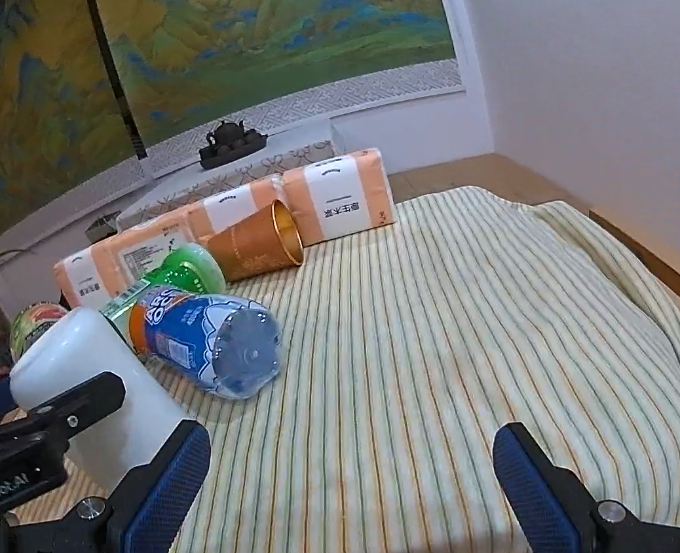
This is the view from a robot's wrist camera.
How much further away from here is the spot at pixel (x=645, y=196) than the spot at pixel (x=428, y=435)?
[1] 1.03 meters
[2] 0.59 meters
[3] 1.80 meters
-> [2]
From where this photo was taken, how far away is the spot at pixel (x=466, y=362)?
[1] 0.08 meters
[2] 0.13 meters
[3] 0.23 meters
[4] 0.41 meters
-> [3]
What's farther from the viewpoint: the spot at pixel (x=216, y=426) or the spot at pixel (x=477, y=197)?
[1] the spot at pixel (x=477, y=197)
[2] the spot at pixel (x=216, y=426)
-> [1]
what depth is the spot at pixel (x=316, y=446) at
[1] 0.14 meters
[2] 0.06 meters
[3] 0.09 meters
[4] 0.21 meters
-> [4]
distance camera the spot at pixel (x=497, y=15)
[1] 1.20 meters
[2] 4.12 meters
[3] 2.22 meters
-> [1]
